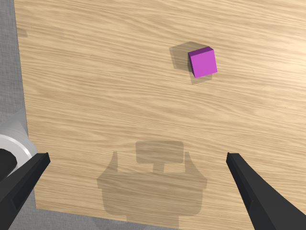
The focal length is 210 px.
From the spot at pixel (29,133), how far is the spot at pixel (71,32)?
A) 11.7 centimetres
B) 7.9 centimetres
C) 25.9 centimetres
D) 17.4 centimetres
D
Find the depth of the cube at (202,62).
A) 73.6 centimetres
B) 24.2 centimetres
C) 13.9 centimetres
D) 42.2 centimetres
B
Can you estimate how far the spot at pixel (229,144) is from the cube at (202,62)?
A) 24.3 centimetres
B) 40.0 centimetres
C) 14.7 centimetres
C
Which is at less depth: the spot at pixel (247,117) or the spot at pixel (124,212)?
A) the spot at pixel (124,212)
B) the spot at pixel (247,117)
B
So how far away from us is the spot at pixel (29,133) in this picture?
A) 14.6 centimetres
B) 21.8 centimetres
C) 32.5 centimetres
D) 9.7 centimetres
C
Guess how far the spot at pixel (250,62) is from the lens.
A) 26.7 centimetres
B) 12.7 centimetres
A
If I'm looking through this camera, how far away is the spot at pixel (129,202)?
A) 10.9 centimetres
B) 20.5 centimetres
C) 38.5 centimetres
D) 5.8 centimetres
C
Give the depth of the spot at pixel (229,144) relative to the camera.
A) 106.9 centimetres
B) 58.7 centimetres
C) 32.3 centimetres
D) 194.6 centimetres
C
